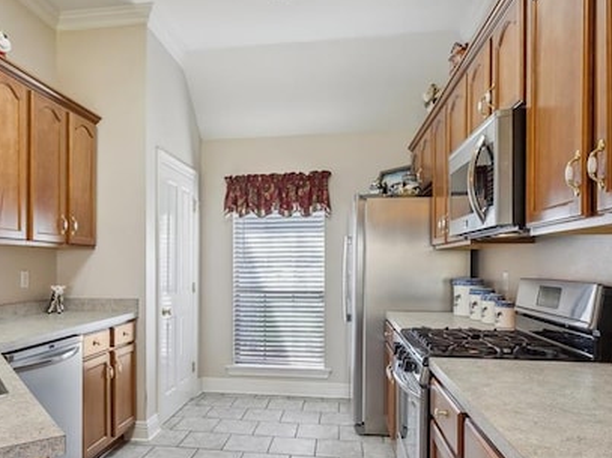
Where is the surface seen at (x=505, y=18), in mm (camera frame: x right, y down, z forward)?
(793, -842, 2089)

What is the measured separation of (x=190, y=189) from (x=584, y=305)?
3342 millimetres

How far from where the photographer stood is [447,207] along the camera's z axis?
300 cm

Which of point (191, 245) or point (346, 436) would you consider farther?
point (191, 245)

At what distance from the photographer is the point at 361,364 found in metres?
3.63

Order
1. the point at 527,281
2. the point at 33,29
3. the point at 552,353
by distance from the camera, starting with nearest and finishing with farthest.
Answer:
the point at 552,353, the point at 527,281, the point at 33,29

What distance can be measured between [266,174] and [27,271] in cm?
235

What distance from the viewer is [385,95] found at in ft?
14.7

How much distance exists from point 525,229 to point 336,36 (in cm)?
271

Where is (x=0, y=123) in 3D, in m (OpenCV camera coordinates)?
(-1.65, -0.57, 2.49)

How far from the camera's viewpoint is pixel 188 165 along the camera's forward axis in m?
4.35

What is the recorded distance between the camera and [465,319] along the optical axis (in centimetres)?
311

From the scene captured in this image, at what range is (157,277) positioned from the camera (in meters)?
3.52

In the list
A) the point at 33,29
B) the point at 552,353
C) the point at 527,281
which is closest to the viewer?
the point at 552,353

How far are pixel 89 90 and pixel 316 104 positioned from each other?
200cm

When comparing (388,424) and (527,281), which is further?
(388,424)

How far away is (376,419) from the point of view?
3559 mm

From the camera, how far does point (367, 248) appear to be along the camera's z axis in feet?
11.7

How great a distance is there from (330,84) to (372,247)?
1.67m

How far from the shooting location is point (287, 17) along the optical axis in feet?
12.0

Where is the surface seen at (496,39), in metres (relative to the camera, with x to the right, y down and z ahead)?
(0.80, -0.80, 2.19)

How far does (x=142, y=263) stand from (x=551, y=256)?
2487mm

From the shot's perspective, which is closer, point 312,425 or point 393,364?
point 393,364
